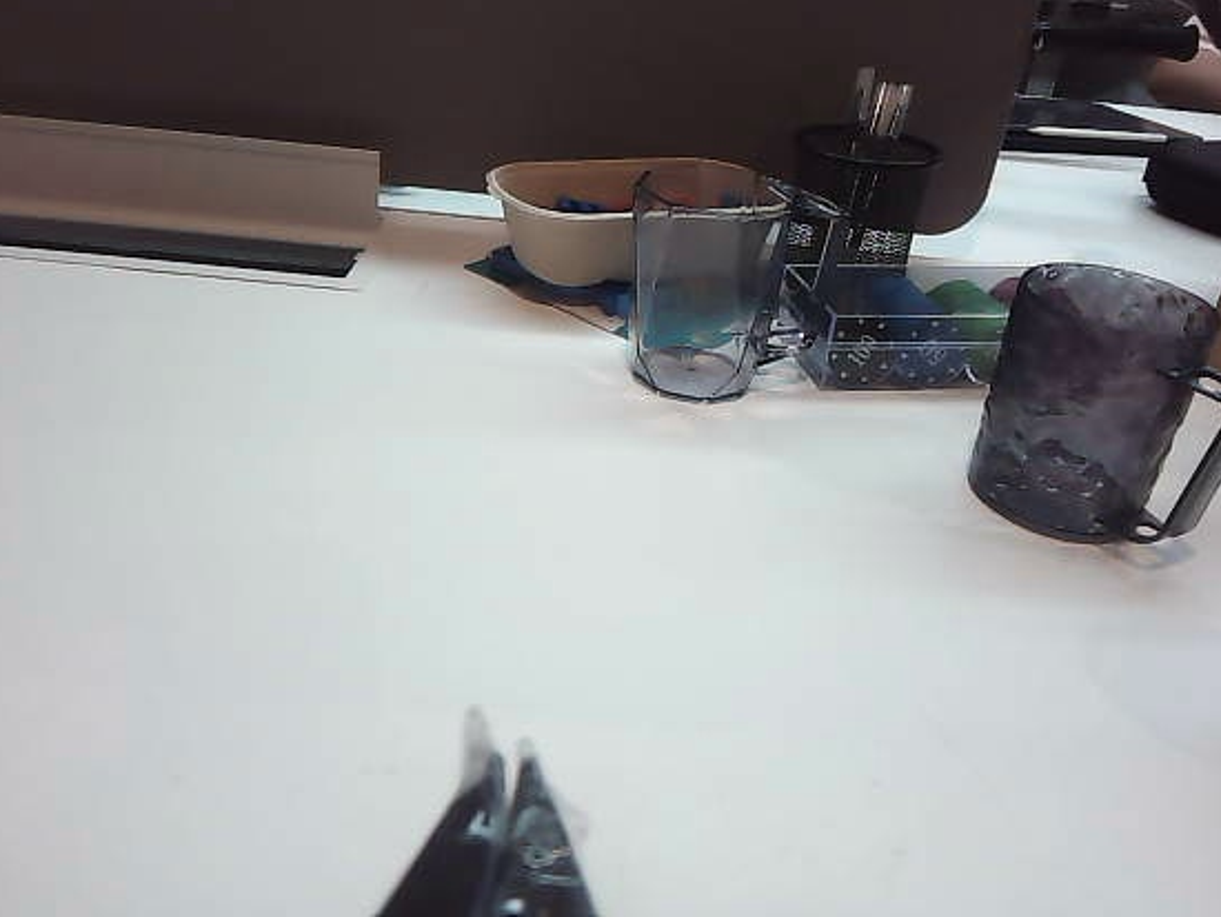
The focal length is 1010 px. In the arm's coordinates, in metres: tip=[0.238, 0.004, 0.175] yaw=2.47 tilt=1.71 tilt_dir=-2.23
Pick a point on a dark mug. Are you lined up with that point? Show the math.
Dark mug: at (1091, 409)
Spot straight below the gripper: below the picture
Offset right in the picture ~ 0.204 m
Offset up in the picture ~ 0.295 m
Picture right, in the arm's axes = (cos(yaw), sin(yaw)) = (cos(2.47), sin(2.47)) = (-0.783, 0.622)
Picture up, in the arm's axes = (-sin(yaw), cos(yaw)) = (-0.622, -0.783)
Move = offset right * picture right + offset up * picture up = 0.204 * (-0.783, 0.622) + 0.295 * (-0.622, -0.783) = (-0.343, -0.104) m
Goal = tip + move = (0.238, 0.004) + (-0.343, -0.104) = (-0.105, -0.100) m
Distance to move = sqrt((-0.343)**2 + (-0.104)**2) = 0.358 m
Lined up (within 0.02 m)? 0.358 >= 0.02, so no
